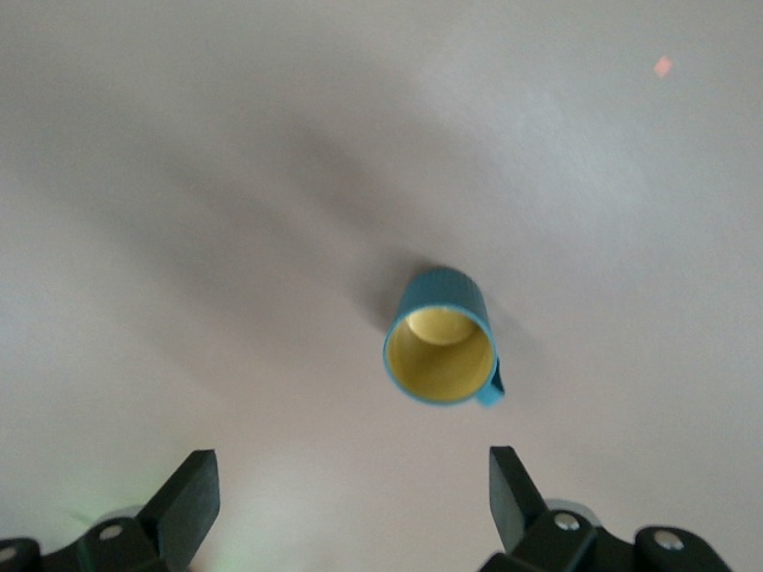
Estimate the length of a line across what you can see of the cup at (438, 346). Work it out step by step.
True size ~ 11.2 cm
Opposite edges: (426, 271), (448, 404)
Size in pixels = sqrt((448 - 426)**2 + (404 - 271)**2) = 135 px
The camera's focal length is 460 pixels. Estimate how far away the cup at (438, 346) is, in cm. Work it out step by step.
Distance from the camera = focal length * true size / size in pixels = 460 * 11.2 / 135 = 38.2 cm
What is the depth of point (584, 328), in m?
0.397
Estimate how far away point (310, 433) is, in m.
0.481
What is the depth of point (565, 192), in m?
0.361
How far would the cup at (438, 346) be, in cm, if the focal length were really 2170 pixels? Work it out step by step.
Distance from the camera = focal length * true size / size in pixels = 2170 * 11.2 / 135 = 180.0 cm
